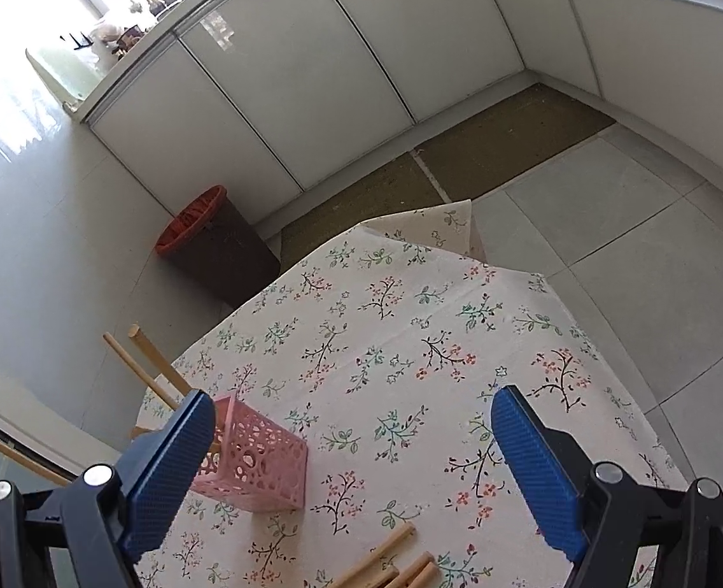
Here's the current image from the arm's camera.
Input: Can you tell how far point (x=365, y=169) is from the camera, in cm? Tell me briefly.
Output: Maybe 118.0 centimeters.
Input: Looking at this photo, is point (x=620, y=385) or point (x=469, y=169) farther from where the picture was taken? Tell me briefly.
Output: Point (x=469, y=169) is deeper.
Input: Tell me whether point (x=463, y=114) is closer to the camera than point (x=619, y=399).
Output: nope
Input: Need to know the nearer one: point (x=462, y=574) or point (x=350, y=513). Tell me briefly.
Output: point (x=462, y=574)
